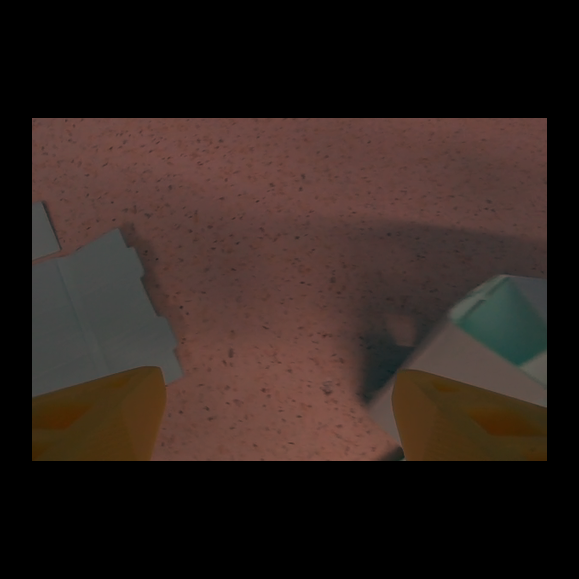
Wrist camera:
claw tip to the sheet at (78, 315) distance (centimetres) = 14.9
